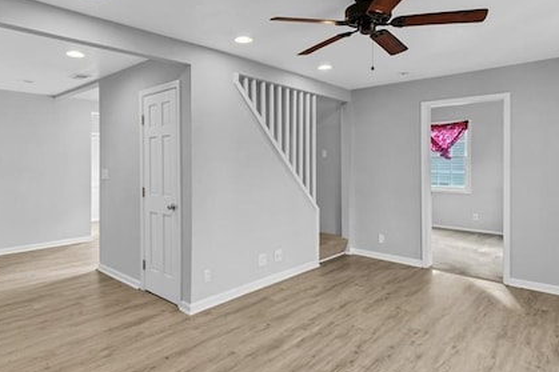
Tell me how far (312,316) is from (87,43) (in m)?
2.99

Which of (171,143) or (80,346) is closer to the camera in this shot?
(80,346)

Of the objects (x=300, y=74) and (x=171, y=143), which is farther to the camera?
(x=300, y=74)

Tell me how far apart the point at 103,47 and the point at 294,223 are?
2913 millimetres

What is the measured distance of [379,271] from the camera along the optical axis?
4899mm

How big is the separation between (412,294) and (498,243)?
11.1ft

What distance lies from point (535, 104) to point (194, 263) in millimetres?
4054

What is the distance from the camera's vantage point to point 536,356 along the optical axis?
9.50 ft

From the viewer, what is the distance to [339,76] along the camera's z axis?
4.71m

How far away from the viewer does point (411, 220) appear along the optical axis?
516 cm

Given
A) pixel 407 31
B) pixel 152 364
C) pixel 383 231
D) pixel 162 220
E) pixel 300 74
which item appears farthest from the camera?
pixel 383 231

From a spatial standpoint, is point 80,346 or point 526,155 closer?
point 80,346

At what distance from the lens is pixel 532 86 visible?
4.23 meters

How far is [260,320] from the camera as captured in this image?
3.33 m

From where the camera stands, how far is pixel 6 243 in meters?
5.25

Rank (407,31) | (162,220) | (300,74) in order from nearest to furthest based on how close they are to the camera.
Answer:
(407,31) → (162,220) → (300,74)

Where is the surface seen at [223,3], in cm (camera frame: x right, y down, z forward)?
(-40, -129, 245)

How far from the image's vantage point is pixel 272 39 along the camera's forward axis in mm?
3196

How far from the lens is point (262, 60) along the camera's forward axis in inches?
153

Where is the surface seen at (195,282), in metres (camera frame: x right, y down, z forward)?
(-0.80, 0.89, 3.42)

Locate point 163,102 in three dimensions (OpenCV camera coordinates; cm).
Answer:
(-120, -87, 358)

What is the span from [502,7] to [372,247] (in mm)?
3624

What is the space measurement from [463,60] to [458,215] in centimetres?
441
